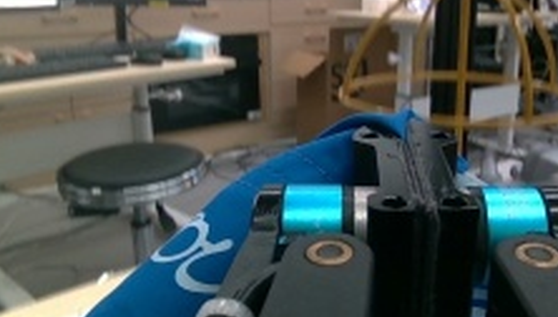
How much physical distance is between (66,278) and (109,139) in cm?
45.4

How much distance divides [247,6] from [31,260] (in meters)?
1.539

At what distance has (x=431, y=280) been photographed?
84 mm

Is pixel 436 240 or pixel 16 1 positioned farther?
pixel 16 1

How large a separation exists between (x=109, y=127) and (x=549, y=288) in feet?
6.278

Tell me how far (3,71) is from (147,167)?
0.489 meters

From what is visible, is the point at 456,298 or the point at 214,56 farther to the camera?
the point at 214,56

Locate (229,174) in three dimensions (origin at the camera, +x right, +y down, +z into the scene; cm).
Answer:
(-21.3, 7.3, 255.2)

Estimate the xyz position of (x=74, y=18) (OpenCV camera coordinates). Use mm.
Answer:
(-850, -590, 2400)

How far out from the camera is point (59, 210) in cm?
228.1

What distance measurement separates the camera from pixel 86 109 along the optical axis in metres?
2.404

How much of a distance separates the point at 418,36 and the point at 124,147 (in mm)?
1289

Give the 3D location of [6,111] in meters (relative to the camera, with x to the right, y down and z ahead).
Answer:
(-1.080, -0.189, 2.330)

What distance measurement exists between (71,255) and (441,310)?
1996 millimetres

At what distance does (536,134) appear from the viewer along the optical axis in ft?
9.681

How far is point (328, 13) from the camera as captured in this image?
2.992 metres

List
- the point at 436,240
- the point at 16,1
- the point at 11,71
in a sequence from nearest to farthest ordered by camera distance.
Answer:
the point at 436,240
the point at 11,71
the point at 16,1

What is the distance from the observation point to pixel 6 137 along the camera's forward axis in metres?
1.742

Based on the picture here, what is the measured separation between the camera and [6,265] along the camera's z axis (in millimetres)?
1870

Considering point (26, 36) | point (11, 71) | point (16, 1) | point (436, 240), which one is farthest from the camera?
point (26, 36)

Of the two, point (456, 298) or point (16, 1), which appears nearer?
point (456, 298)

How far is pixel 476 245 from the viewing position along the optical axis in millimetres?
83

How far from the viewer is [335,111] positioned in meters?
2.598
